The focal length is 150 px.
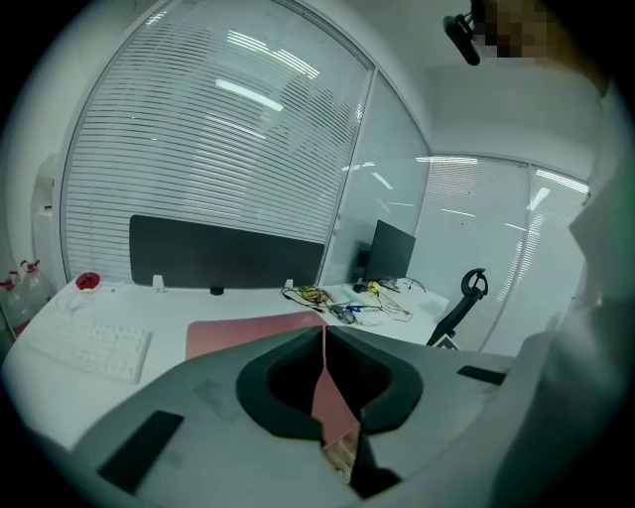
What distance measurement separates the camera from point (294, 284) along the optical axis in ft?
2.350

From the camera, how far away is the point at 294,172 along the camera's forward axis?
1.962 ft

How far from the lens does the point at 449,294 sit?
1.251 m

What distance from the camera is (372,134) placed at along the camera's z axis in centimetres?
78.4

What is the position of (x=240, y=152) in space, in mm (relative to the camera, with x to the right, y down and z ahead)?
(-288, -369, 448)

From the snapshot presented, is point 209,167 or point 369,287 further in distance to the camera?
point 369,287

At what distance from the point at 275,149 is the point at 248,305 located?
24.07 inches

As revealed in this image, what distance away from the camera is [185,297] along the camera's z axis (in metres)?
0.396

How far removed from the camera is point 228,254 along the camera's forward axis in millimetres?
499

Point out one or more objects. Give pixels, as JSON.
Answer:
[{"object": "mat", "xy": [333, 396]}, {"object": "office chair", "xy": [462, 302]}]

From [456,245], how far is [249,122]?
192.1cm

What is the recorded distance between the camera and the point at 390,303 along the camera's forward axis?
0.840 meters

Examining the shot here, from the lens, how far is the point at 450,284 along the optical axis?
4.121ft

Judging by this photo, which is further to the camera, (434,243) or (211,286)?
(434,243)

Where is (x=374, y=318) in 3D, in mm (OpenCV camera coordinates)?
(223, 269, 562)

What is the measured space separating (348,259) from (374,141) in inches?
31.59

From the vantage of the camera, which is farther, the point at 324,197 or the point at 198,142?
the point at 324,197

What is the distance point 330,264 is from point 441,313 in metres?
0.876
